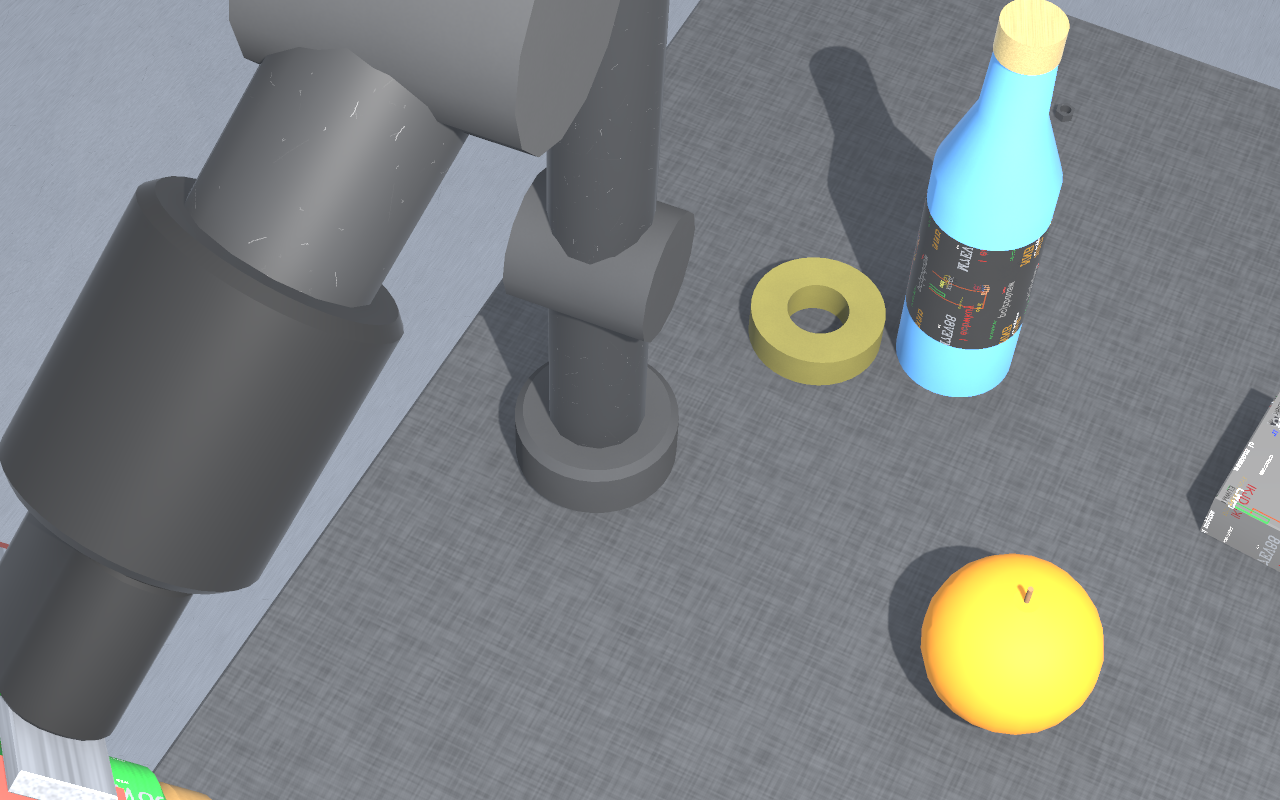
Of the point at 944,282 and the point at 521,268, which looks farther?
the point at 944,282

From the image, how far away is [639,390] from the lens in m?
0.970

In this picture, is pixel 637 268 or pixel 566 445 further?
pixel 566 445

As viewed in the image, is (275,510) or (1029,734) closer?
(275,510)

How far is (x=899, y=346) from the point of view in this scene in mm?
1064

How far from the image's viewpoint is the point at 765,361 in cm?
106.3

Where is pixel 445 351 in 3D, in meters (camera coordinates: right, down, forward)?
(-0.199, -0.050, 2.122)

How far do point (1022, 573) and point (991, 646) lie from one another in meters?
0.038

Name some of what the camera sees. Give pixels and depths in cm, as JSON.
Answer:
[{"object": "nut", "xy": [1064, 108], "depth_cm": 117.6}, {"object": "bottle", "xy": [987, 214], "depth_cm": 94.5}]

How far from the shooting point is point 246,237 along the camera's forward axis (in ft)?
1.435

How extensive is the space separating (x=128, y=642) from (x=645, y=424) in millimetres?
555

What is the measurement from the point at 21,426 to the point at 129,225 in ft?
0.171

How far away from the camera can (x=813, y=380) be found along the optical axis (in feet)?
3.463

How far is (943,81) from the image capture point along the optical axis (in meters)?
1.190

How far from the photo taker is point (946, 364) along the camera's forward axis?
103.7 centimetres

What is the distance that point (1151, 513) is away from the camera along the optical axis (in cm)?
101.8

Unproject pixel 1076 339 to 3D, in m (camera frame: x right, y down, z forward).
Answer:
(0.228, -0.032, 1.081)

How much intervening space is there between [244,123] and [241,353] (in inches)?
1.94
